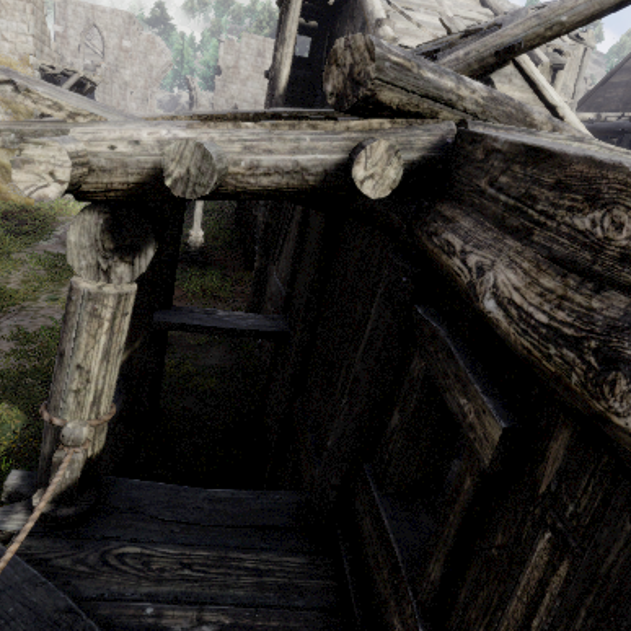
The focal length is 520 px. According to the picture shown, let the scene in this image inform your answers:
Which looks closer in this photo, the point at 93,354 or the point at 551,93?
the point at 93,354

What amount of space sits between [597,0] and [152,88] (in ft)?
149

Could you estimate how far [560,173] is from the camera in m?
2.13

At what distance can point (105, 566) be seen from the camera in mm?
3408

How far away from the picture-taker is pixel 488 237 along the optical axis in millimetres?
2574

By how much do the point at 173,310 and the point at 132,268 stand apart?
14.9ft

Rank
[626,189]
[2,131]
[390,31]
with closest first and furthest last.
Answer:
[626,189] < [2,131] < [390,31]

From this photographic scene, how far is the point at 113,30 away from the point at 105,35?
786 mm

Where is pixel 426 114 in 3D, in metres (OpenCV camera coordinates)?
(0.76, -1.37, 3.73)

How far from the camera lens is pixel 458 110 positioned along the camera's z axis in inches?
152

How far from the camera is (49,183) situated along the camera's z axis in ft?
9.24

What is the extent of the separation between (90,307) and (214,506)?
1.90 m

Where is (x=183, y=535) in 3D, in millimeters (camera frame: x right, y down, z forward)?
(-998, 1669, 3805)

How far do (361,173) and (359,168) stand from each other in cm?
3

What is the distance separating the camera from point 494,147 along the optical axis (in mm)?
2739

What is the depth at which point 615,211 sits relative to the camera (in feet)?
5.84

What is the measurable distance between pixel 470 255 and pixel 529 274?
501 millimetres

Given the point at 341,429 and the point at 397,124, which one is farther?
the point at 341,429

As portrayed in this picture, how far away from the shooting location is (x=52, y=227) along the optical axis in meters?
22.1

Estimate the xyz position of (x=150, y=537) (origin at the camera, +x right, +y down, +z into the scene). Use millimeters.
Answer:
(-1221, 1650, 3729)

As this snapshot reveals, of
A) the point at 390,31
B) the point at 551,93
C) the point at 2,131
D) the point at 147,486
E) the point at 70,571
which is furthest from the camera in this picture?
the point at 390,31

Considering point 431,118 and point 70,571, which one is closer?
point 70,571

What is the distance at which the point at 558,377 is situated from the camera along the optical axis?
177cm
